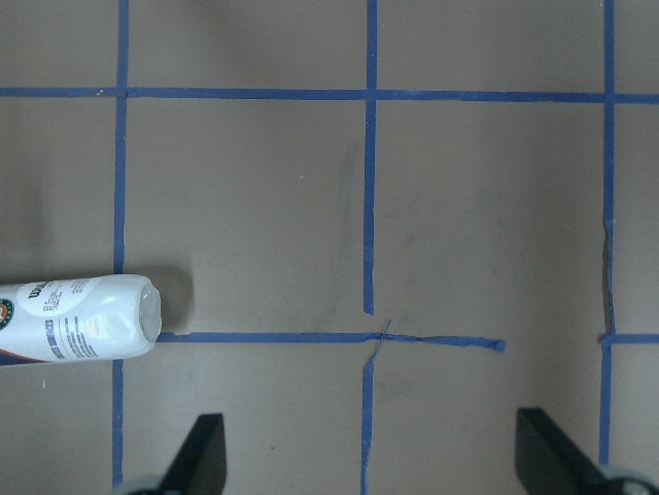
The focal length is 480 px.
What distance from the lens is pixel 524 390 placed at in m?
0.476

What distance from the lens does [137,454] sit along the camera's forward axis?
0.471 metres

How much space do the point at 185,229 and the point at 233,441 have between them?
0.214m

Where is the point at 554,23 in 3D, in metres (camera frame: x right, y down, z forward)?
(0.220, -0.222, 0.468)

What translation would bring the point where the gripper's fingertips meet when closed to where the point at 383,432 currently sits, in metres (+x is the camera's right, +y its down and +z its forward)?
(0.040, 0.124, 0.314)

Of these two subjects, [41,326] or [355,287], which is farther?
[355,287]

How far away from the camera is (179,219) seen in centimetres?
46.7

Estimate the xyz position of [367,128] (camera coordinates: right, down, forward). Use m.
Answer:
(0.036, -0.118, 0.468)

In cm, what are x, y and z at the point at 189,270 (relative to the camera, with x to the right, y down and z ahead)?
(-13.8, 2.1, 46.8)

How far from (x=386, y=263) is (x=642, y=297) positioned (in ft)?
0.847

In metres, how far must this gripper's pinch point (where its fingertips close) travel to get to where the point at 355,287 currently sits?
0.311

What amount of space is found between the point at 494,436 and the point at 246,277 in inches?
11.53

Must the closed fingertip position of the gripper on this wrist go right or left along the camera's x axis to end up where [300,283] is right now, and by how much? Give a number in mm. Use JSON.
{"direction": "left", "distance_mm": 42}

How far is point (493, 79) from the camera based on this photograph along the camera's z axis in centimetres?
46.9

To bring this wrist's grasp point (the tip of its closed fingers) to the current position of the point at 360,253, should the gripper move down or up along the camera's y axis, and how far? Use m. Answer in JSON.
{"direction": "up", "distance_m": 0.054}

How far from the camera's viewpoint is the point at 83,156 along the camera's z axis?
18.27 inches

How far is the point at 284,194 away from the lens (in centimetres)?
46.8

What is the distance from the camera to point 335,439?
0.473m

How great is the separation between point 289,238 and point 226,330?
0.110m

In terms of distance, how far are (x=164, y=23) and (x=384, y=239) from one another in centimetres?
30.0

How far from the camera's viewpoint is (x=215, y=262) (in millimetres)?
468

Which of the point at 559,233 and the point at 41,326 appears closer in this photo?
the point at 41,326

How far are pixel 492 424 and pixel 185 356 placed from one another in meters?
0.312

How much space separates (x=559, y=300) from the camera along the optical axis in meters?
0.474
